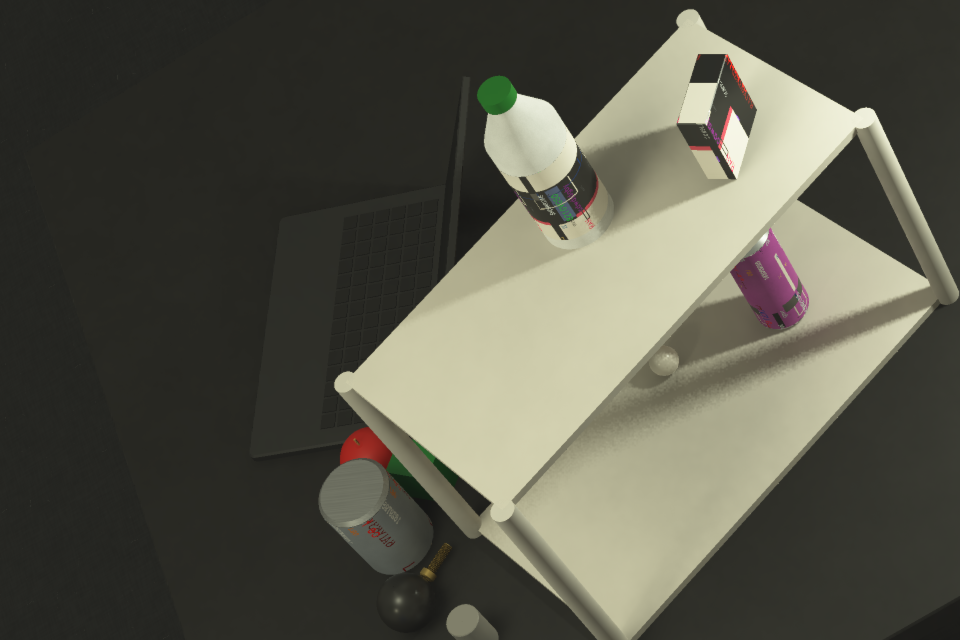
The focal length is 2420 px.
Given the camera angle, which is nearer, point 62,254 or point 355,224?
point 355,224

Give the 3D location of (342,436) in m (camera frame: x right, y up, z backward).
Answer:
(-0.139, -0.118, -2.445)

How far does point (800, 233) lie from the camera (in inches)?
92.58

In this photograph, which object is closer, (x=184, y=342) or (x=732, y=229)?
(x=732, y=229)

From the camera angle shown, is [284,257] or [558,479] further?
[284,257]

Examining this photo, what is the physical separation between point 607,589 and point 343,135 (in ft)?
2.29

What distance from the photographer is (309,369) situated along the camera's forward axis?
8.235 feet

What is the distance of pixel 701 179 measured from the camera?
6.807 ft

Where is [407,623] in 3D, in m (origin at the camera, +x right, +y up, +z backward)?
(-0.068, -0.284, -2.263)

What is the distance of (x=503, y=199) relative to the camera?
100.05 inches

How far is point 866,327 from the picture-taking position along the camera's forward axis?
2.26 m

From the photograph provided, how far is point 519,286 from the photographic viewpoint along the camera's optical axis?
2.09m

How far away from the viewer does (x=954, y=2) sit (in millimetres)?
2436

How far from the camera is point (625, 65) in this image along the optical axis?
8.435 feet

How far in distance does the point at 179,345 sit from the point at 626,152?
0.69 metres

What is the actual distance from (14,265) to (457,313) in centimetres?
209.1

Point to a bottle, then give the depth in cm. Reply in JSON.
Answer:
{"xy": [544, 166], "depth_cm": 200.0}

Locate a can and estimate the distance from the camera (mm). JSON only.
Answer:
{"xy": [376, 516], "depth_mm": 2260}

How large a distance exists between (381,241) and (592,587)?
0.51 meters
